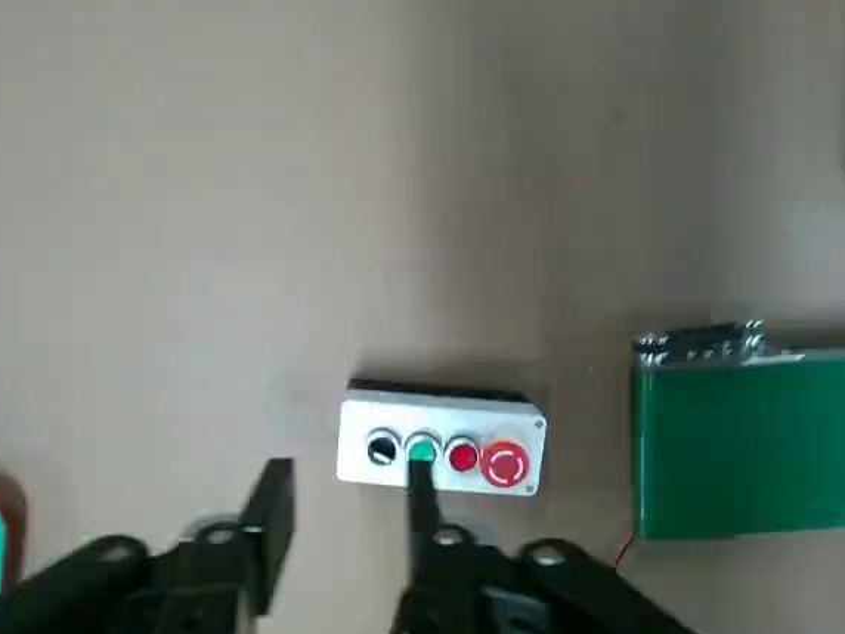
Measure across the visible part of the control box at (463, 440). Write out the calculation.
Actual size ~ 16.9 cm
Opposite edges: (340, 430), (542, 447)
Apparent size = sqrt((542 - 340)**2 + (447 - 430)**2) = 203 px
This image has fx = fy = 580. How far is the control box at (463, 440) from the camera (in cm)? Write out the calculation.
Depth = focal length * actual size / apparent size = 580 * 16.9 / 203 = 48.3 cm
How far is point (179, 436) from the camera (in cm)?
54.5
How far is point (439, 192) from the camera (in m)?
0.512
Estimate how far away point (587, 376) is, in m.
0.538
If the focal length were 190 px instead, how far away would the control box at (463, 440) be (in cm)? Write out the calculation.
Depth = focal length * actual size / apparent size = 190 * 16.9 / 203 = 15.8 cm
